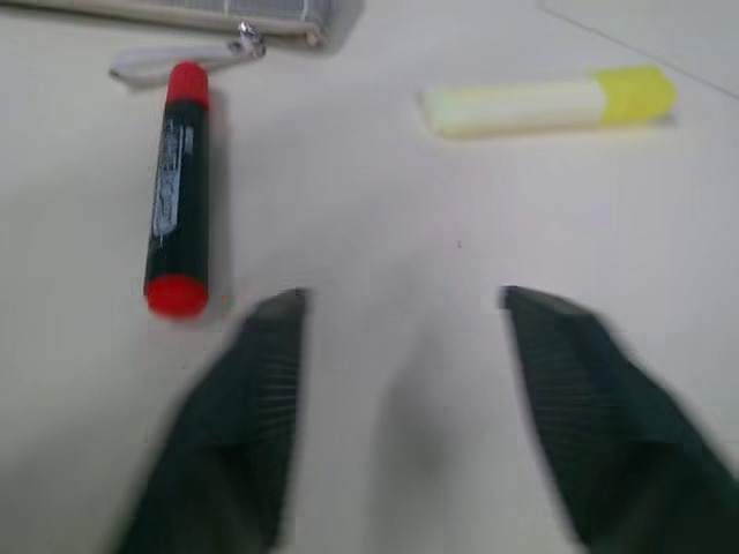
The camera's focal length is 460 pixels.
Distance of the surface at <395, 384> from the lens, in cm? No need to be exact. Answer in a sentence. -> The surface at <395, 384> lies at roughly 13 centimetres from the camera.
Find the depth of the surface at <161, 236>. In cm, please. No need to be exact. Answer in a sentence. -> The surface at <161, 236> sits 14 centimetres from the camera.
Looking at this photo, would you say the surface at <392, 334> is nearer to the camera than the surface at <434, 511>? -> Nope.
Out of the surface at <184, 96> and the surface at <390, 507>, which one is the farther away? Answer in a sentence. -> Between the surface at <184, 96> and the surface at <390, 507>, the object deeper in the scene is the surface at <184, 96>.
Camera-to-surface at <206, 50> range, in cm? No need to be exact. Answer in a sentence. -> The depth of the surface at <206, 50> is 22 centimetres.
